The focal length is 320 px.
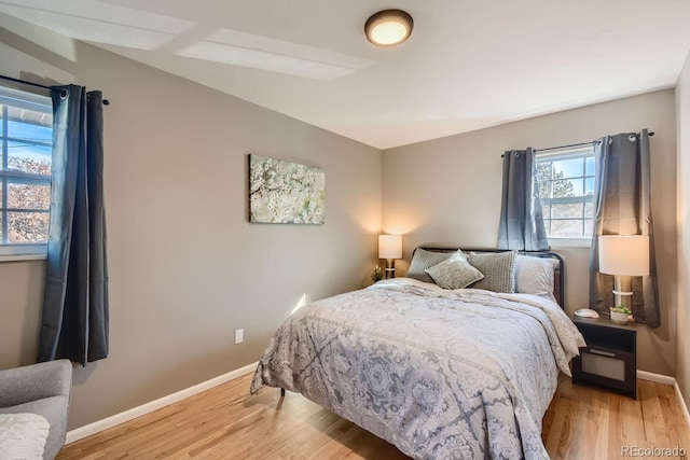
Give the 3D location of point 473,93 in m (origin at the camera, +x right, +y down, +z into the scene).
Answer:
(1.08, -1.15, 2.65)

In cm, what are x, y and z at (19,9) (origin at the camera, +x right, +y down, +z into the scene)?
(-175, -119, 170)

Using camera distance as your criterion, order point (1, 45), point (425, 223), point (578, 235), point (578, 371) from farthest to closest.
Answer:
1. point (425, 223)
2. point (578, 235)
3. point (578, 371)
4. point (1, 45)

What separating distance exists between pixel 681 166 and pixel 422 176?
2283 mm

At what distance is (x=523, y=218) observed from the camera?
3.16 metres

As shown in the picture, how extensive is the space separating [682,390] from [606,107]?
2299 mm

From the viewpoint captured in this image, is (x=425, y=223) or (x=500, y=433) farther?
(x=425, y=223)

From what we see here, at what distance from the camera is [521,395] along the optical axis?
1396 mm

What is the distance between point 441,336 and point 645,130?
256cm

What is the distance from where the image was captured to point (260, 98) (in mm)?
2801

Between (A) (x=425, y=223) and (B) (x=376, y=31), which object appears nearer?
(B) (x=376, y=31)

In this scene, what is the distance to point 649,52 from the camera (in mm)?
2055

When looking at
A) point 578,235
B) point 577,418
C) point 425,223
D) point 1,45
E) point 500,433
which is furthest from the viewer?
point 425,223

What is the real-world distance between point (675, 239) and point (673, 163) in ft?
2.01

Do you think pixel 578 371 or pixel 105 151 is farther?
pixel 578 371

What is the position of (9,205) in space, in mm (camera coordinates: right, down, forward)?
(-1917, -142, 1800)

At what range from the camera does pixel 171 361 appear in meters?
2.37

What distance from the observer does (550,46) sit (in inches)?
78.1

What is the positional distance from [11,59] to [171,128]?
33.5 inches

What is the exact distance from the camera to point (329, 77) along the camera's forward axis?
7.81ft

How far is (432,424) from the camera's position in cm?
148

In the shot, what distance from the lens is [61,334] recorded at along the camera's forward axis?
74.3 inches

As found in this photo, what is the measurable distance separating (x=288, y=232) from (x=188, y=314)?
1.16m
